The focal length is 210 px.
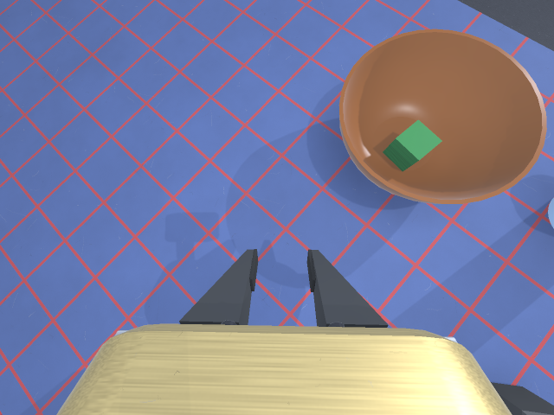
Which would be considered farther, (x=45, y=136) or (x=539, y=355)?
(x=45, y=136)

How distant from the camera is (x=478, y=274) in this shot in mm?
183

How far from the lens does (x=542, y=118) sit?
0.489 ft

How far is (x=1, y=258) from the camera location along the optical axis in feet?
0.722

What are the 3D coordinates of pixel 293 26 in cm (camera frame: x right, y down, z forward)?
(1.9, -21.5, 24.8)

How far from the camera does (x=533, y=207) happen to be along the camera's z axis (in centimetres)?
19.0

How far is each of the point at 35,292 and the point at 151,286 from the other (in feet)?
0.399

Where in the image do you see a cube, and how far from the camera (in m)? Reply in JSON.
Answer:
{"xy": [411, 145], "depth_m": 0.178}

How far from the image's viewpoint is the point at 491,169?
0.543 ft

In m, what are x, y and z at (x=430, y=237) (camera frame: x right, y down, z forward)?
(0.141, 0.027, 0.192)

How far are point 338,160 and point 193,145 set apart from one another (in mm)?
156

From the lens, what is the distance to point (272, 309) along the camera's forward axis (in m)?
0.191

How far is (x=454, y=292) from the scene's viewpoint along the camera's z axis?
0.598 feet

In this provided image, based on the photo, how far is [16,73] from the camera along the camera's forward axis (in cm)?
26.6

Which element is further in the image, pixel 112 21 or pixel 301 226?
pixel 112 21

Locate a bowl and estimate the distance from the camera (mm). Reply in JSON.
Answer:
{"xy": [454, 105], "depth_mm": 196}

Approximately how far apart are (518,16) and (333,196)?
1.905 meters

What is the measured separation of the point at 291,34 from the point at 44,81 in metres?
0.310
